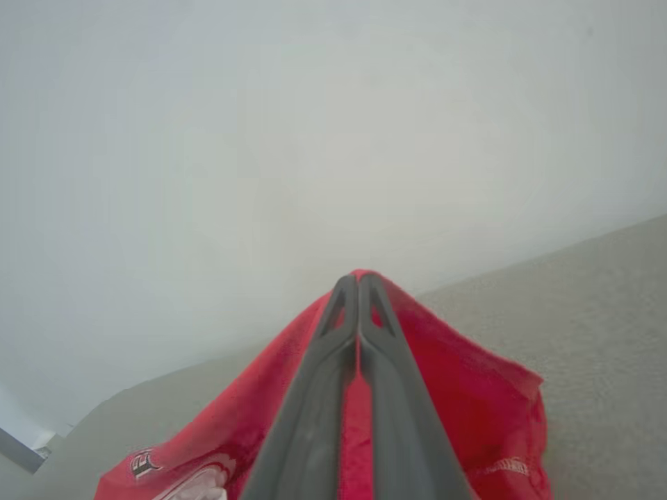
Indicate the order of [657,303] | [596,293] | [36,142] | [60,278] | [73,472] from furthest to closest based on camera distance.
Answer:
1. [60,278]
2. [36,142]
3. [73,472]
4. [596,293]
5. [657,303]

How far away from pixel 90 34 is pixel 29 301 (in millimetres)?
592

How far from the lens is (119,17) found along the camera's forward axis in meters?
0.54

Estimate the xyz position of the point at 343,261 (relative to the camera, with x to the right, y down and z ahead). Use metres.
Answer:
(0.020, 0.021, 0.621)

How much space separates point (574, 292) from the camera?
320mm

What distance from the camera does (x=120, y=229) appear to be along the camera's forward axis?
688mm

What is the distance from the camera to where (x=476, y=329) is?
0.34 metres

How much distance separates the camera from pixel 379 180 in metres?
0.56

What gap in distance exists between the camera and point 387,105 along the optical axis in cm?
51.5

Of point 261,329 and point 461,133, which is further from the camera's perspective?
point 261,329

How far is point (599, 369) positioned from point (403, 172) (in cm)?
38.8

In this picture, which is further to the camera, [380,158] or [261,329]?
[261,329]

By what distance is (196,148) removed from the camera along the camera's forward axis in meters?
0.60

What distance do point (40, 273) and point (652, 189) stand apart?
1153 millimetres

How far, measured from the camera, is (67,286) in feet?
2.52

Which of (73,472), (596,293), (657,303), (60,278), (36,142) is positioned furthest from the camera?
(60,278)

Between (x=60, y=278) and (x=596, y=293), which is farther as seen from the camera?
(x=60, y=278)

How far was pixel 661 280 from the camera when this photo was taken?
10.98 inches

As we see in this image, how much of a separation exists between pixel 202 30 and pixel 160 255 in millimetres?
394

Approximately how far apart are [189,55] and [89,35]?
16.0 cm

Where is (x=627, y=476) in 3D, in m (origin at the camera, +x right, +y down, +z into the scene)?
(0.173, 0.134, 0.169)

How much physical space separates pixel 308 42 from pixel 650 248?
1.656 ft

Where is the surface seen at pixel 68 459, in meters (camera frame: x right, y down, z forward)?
(-0.414, 0.326, 0.536)
